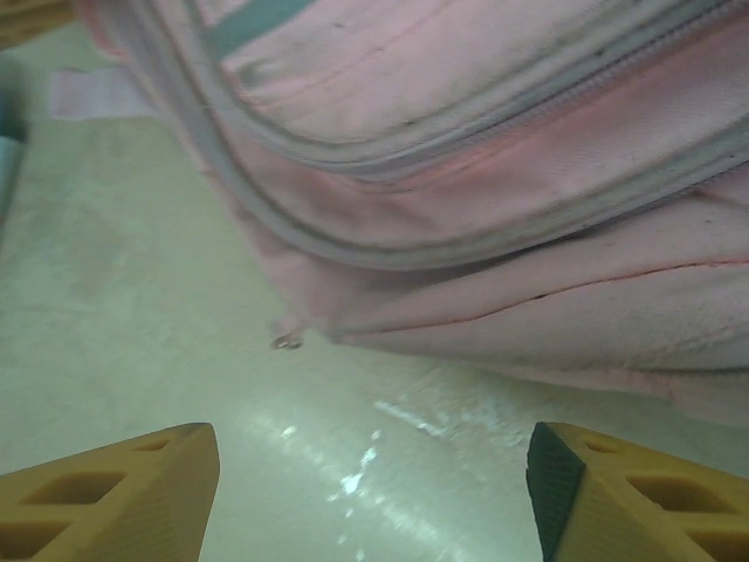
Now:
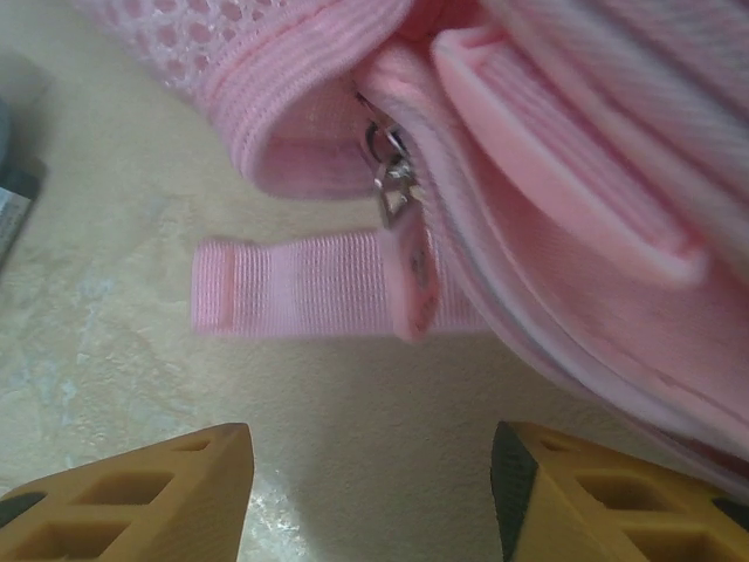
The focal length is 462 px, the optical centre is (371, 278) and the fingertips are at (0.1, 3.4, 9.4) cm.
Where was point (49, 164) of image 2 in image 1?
[33, 121]
